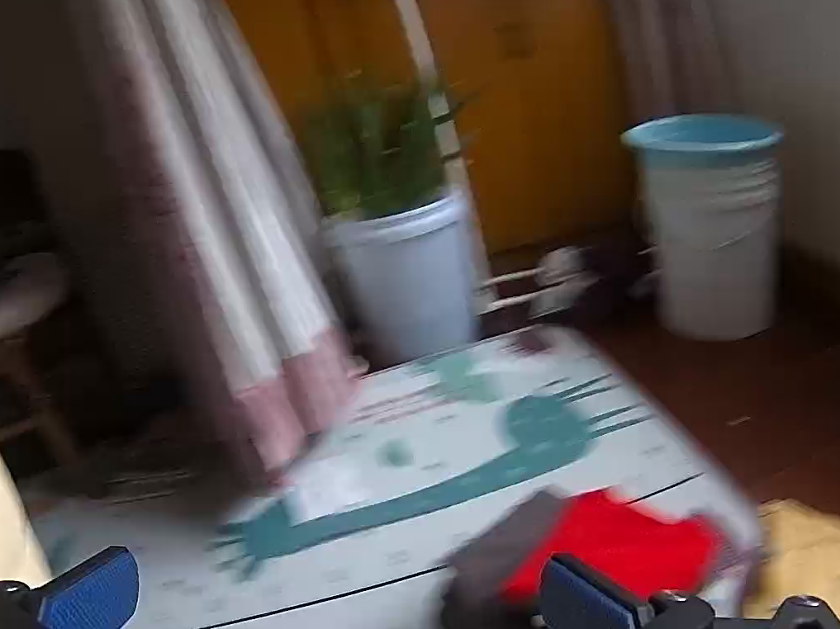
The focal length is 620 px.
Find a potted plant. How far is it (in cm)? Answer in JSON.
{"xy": [400, 248], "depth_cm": 132.6}
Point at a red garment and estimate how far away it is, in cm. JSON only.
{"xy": [647, 553], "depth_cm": 54.9}
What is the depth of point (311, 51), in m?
1.38
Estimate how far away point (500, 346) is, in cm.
141.0
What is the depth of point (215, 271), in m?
0.90
